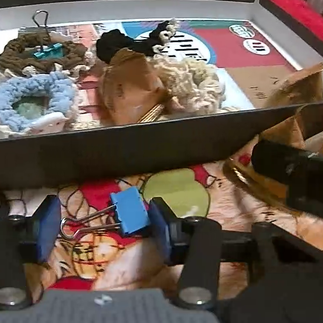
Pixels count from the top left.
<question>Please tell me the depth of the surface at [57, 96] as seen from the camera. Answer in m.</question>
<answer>Somewhere near 0.188m.</answer>
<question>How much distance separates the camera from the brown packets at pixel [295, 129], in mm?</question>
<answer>The depth is 169mm.</answer>
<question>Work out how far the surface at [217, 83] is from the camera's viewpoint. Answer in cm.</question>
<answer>Maybe 21.9cm.</answer>
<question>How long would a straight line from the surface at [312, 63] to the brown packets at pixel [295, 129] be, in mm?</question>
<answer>Close to 173mm.</answer>
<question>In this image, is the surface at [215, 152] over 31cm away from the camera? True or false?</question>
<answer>False</answer>
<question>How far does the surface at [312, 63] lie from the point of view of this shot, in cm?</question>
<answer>29.6cm.</answer>
